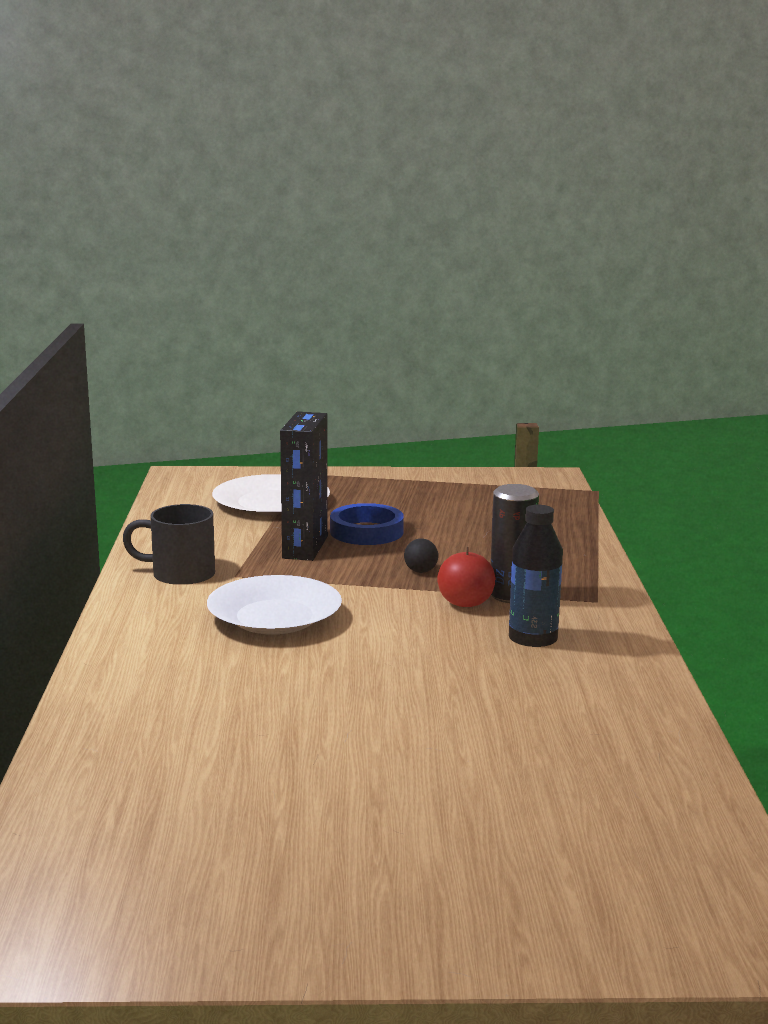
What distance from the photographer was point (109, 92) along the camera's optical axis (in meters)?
4.34

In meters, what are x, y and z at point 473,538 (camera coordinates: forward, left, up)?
(1.769, -0.120, -0.035)

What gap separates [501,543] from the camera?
154.1 centimetres

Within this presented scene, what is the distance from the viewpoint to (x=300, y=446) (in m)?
1.64

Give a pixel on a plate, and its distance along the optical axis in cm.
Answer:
(274, 603), 154.7 cm

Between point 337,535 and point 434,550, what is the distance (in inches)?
6.84

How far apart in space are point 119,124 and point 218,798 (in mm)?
3643

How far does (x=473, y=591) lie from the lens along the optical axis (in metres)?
1.52

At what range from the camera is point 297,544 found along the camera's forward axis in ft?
5.52

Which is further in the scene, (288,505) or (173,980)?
(288,505)

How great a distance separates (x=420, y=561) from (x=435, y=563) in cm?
2.3

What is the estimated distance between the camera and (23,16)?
4.19 meters

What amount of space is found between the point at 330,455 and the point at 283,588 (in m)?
3.33

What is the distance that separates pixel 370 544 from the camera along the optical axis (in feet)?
5.71

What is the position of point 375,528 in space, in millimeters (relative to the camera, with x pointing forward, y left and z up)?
(1735, 11, -22)

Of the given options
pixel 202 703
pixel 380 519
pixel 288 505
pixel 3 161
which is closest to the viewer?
pixel 202 703

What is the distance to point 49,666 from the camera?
176.8cm

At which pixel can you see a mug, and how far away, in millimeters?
[178,543], 1590 millimeters

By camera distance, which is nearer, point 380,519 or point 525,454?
point 380,519
